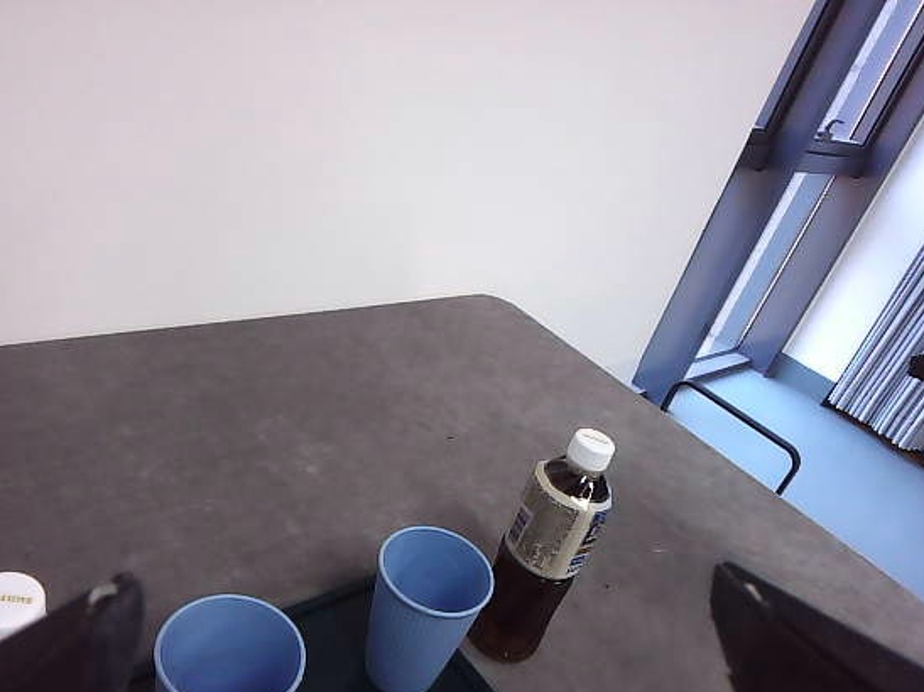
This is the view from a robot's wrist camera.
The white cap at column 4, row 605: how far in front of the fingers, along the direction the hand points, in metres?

The forward distance from the fingertips along the gripper's pointing direction to the white cap at column 4, row 605 is 0.153 m.

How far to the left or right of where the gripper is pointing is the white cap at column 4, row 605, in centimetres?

The sideways correction needed to align the end effector with the white cap at column 4, row 605 is 16.9 cm to the left.

